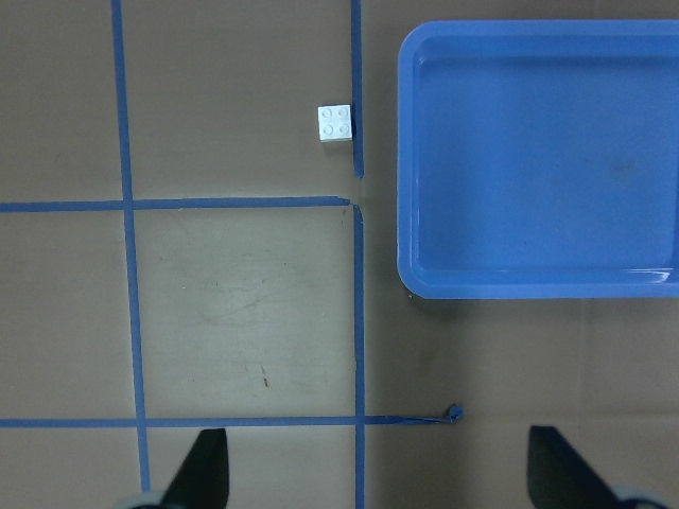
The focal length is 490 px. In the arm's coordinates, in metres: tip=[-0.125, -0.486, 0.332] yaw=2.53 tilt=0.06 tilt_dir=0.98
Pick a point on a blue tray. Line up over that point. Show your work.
Blue tray: pixel (538, 126)
Going straight down, the gripper lands at: (354, 259)
Error right in the picture ≈ 0.178 m
Error up in the picture ≈ 0.127 m
Picture right, in the arm's axes = (cos(yaw), sin(yaw)) = (cos(2.53), sin(2.53)) = (-0.819, 0.574)
Picture up, in the arm's axes = (-sin(yaw), cos(yaw)) = (-0.574, -0.819)
Move = error right * picture right + error up * picture up = 0.178 * (-0.819, 0.574) + 0.127 * (-0.574, -0.819) = (-0.219, -0.002) m
New position = tip + move = (-0.125, -0.486) + (-0.219, -0.002) = (-0.344, -0.488) m
Length of the move = sqrt((-0.219)^2 + (-0.002)^2) = 0.219 m
Already lined up (within 0.02 m)? 0.219 >= 0.02, so no
